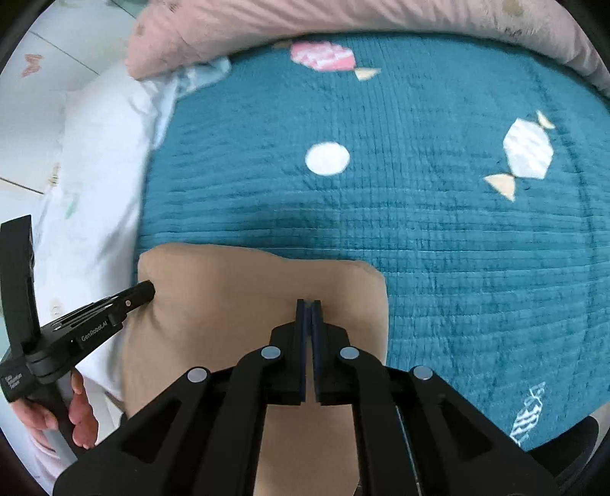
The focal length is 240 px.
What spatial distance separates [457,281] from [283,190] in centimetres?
17.8

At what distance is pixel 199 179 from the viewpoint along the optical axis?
0.256m

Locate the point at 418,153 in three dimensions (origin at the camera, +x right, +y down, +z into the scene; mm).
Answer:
(104, -89, 187)

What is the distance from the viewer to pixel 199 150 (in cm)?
26.6

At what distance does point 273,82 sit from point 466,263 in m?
0.300

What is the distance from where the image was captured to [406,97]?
19.6 centimetres

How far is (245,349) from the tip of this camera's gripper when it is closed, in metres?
0.047

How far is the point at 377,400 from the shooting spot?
0.174ft

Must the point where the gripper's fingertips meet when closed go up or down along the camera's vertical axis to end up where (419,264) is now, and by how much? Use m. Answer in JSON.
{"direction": "up", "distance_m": 0.024}

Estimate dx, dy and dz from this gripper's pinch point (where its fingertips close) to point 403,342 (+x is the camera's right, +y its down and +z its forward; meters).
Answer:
(0.078, 0.038, 0.038)

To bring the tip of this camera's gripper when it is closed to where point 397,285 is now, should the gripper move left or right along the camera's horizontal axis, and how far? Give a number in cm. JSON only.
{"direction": "right", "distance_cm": 7.3}

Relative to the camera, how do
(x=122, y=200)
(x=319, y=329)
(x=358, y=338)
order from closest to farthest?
(x=319, y=329), (x=358, y=338), (x=122, y=200)

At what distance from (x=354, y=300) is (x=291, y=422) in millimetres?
83

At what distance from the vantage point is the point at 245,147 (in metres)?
0.243

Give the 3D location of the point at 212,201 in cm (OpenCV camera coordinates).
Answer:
(-10.4, -5.4, 24.4)

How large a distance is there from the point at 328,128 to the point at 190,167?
18.0cm

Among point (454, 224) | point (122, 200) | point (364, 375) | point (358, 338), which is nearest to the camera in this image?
point (364, 375)

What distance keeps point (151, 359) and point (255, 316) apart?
130 millimetres

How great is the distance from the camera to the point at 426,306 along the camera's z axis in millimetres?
167

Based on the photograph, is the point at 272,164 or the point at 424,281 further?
the point at 272,164

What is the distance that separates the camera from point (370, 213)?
0.630ft

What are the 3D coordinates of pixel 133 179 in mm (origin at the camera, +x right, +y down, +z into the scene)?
(-258, -106, 271)

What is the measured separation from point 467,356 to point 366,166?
0.624ft

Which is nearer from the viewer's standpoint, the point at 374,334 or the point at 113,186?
the point at 374,334

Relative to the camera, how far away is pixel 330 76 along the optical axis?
224mm

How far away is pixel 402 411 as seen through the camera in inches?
2.39
